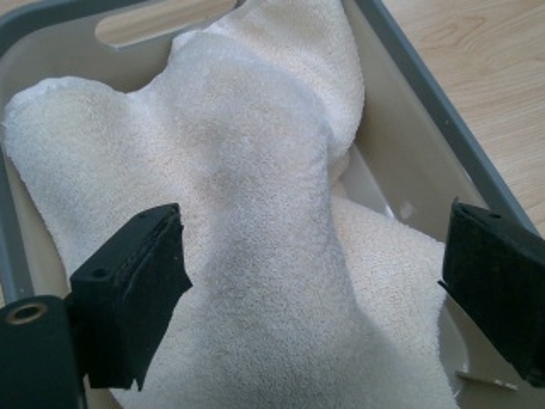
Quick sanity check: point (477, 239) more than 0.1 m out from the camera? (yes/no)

no

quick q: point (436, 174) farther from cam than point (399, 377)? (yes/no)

yes

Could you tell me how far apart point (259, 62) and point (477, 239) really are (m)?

Around 0.137 m.

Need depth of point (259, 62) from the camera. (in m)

Close to 0.183 m.

